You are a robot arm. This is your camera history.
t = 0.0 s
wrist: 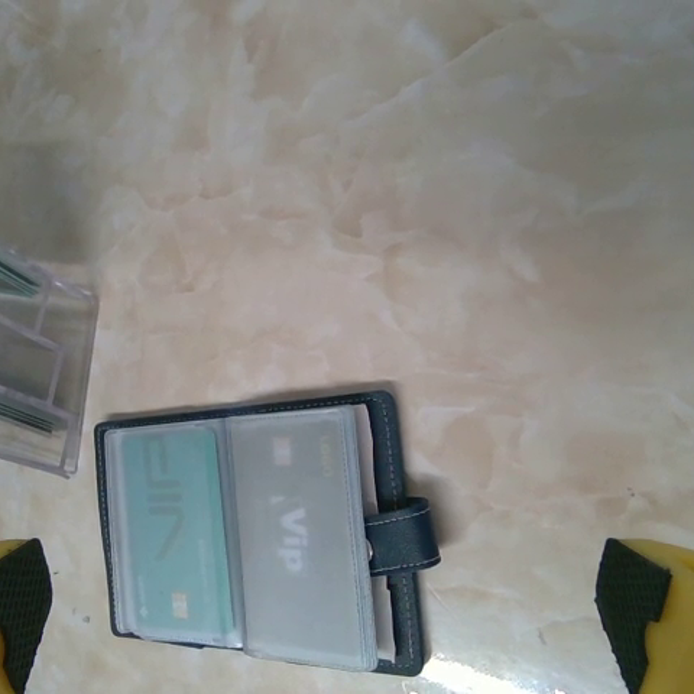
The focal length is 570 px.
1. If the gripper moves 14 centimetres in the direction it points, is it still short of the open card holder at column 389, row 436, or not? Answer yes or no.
no
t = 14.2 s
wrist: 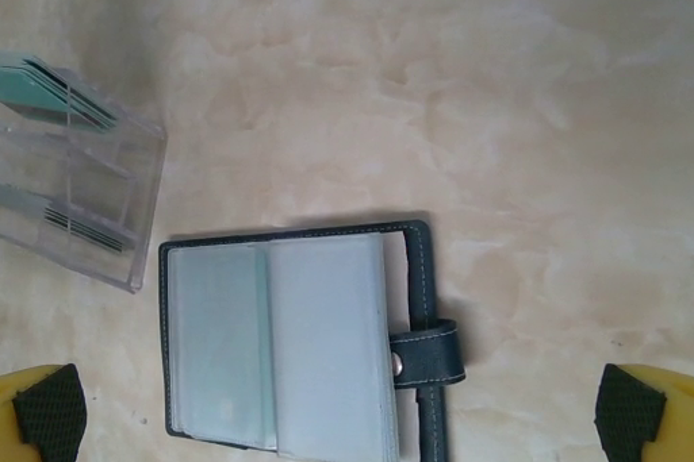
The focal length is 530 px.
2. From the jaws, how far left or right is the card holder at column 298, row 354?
Just about 1.8 centimetres left.
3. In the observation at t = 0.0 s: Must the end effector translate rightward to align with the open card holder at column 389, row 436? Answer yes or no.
yes
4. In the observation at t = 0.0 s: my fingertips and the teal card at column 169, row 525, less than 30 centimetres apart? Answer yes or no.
yes
